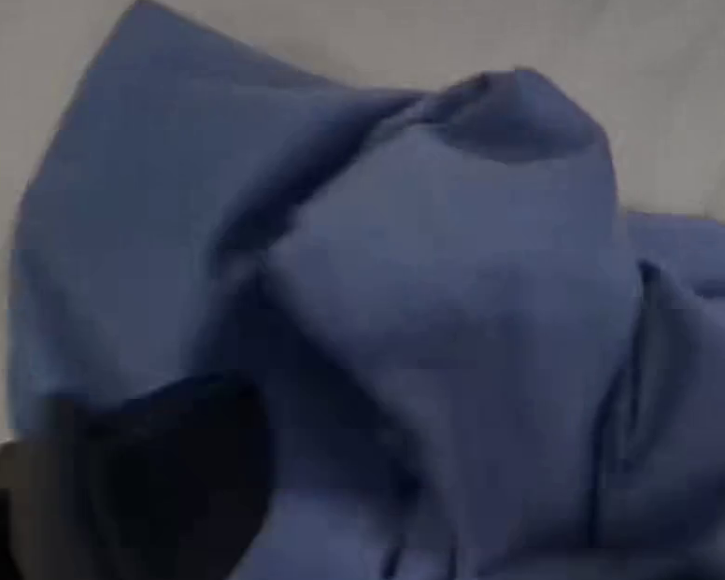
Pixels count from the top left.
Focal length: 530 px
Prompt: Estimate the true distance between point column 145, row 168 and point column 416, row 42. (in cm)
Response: approximately 8.8 centimeters

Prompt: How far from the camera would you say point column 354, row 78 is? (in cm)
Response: approximately 14.4 centimeters

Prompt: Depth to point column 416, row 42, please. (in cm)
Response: approximately 14.7 centimeters

